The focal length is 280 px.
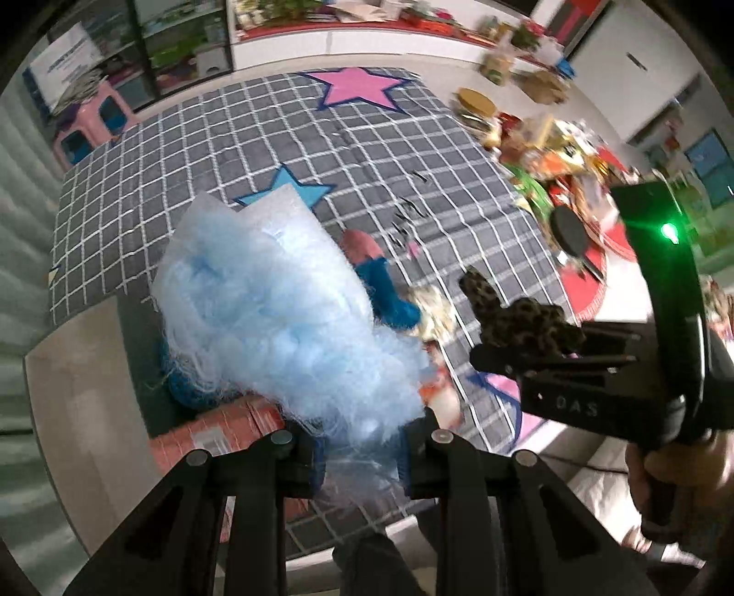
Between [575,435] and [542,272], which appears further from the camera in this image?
[575,435]

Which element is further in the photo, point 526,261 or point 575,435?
point 575,435

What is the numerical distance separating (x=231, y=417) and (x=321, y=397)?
0.087 m

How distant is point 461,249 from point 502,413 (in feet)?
0.743

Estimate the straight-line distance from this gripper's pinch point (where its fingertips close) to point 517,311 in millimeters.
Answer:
109

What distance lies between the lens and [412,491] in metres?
0.067

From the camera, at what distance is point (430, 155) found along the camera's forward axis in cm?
40.0

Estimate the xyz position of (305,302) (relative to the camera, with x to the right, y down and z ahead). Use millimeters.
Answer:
(-17, -3, 86)

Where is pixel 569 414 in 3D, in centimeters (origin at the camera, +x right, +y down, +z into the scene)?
(8.7, 4.3, 8.8)

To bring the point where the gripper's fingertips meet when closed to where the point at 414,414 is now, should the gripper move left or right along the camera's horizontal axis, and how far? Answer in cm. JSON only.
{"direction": "right", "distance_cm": 1.9}

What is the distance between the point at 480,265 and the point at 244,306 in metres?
0.355

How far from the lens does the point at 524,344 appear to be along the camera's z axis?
5.70 inches

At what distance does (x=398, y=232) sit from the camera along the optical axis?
354 mm

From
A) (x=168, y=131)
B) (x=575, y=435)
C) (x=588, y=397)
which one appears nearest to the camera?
(x=588, y=397)

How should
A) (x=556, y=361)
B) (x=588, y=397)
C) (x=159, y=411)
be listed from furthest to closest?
(x=159, y=411), (x=556, y=361), (x=588, y=397)

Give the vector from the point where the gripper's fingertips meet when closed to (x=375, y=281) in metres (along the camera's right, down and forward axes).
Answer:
(0.013, -0.061, 0.111)

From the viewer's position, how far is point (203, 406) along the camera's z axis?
0.241 meters

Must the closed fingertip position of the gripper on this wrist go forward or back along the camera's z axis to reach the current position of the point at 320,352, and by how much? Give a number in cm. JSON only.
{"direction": "back", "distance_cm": 4.4}

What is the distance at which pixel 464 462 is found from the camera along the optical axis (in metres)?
0.067

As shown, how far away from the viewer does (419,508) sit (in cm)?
26.7

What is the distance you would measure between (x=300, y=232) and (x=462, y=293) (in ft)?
0.976

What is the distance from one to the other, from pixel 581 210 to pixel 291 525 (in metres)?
0.969

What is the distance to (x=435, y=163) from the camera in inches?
15.62

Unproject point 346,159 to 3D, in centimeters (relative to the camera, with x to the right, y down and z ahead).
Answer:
(-2.0, -22.4, 37.0)

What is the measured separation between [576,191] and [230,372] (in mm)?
936

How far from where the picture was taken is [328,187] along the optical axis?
0.355 metres

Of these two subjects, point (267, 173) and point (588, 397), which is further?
point (267, 173)
